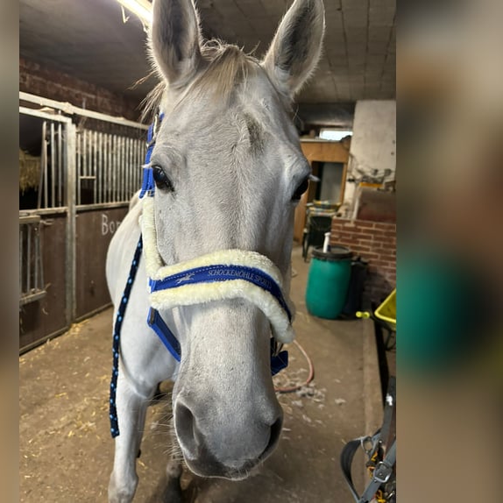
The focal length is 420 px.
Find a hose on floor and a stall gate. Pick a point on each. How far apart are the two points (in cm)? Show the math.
Hose on floor: pixel (308, 373), depth ≈ 359.2 cm
Stall gate: pixel (70, 210), depth ≈ 405.4 cm
Difference across the image ≈ 260.8 cm
Depth difference = 405.4 − 359.2 = 46.2 cm
Straight-line distance = √(difference across the image² + depth difference²) = √(260.8² + 46.2²) = 264.9 cm
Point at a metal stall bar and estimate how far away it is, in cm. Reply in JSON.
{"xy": [71, 225], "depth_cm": 409.9}
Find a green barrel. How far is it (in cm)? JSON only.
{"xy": [328, 281], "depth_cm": 462.0}
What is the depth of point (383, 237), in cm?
496.8
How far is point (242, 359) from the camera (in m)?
1.26
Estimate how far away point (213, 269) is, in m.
1.31
